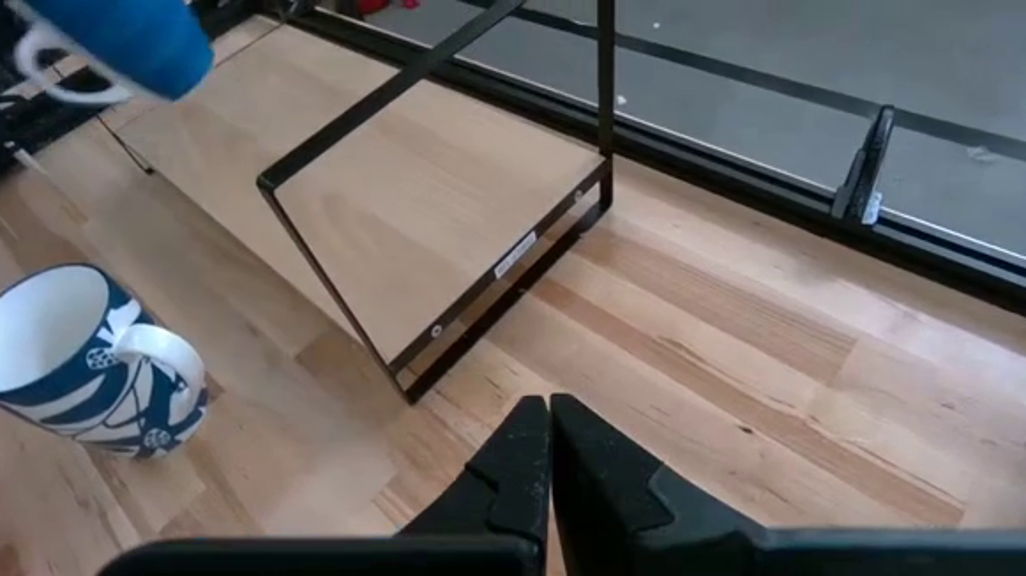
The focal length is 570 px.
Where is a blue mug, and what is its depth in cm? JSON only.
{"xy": [53, 380], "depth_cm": 27.6}
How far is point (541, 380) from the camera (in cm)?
34.3
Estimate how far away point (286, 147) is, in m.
0.451
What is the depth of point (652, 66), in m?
1.963
